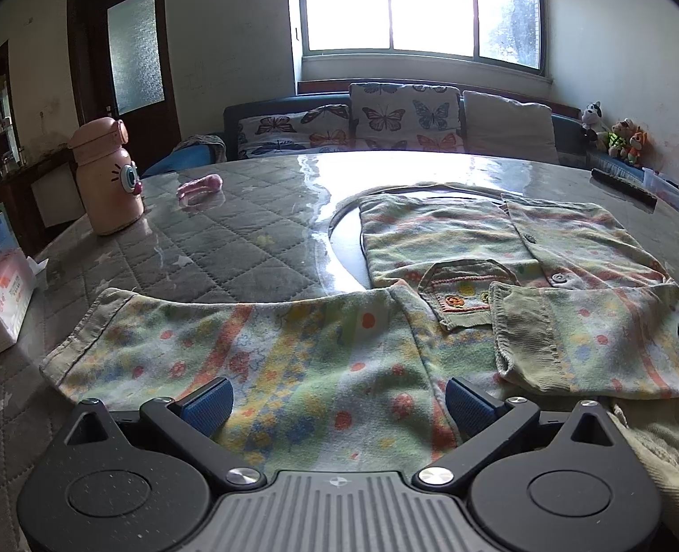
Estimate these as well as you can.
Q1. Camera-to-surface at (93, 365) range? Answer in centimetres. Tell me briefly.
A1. It's roughly 17.5 cm from the lens.

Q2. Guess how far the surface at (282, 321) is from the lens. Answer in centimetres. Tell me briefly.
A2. Somewhere near 20.4 cm.

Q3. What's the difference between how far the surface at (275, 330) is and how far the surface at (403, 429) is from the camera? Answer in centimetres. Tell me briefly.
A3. The gap is 6.4 cm.

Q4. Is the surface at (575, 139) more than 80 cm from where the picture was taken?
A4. yep

